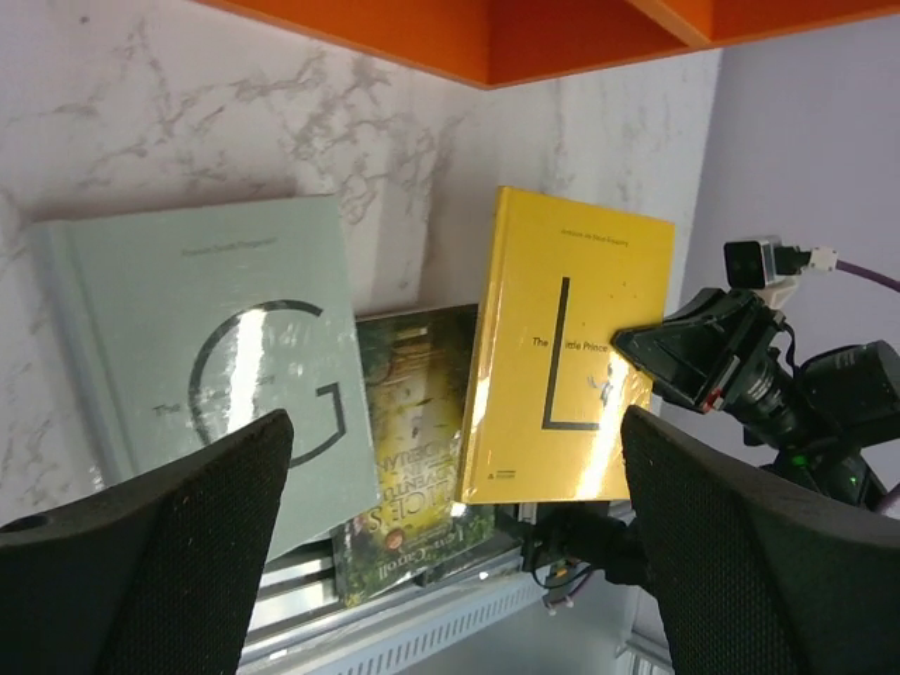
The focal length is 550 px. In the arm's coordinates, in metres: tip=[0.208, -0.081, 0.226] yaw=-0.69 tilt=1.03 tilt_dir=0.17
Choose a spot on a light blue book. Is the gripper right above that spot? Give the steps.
Light blue book: at (207, 317)
Spot straight below the gripper: (169, 330)
Error right in the picture: about 0.019 m
Error up in the picture: about 0.005 m
Picture right, in the arm's axes = (cos(yaw), sin(yaw)) = (cos(-0.69), sin(-0.69)) = (0.771, -0.637)
Picture up, in the arm's axes = (-sin(yaw), cos(yaw)) = (0.637, 0.771)
Move = error right * picture right + error up * picture up = 0.019 * (0.771, -0.637) + 0.005 * (0.637, 0.771) = (0.018, -0.008) m
Target = tip + move = (0.208, -0.081) + (0.018, -0.008) = (0.226, -0.089) m
Distance to move = sqrt(0.018^2 + (-0.008)^2) = 0.01970 m
Lined up (within 0.02 m)? 0.01970 < 0.02, so yes
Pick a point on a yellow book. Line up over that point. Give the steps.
Yellow book: at (580, 270)
Spot straight below the gripper: (169, 330)
Error right in the picture: about 0.248 m
Error up in the picture: about 0.023 m
Picture right, in the arm's axes = (cos(yaw), sin(yaw)) = (cos(-0.69), sin(-0.69)) = (0.771, -0.637)
Picture up, in the arm's axes = (-sin(yaw), cos(yaw)) = (0.637, 0.771)
Move = error right * picture right + error up * picture up = 0.248 * (0.771, -0.637) + 0.023 * (0.637, 0.771) = (0.206, -0.140) m
Target = tip + move = (0.208, -0.081) + (0.206, -0.140) = (0.414, -0.221) m
Distance to move = sqrt(0.206^2 + (-0.140)^2) = 0.249 m
Lined up to begin with (within 0.02 m)? 0.249 >= 0.02, so no
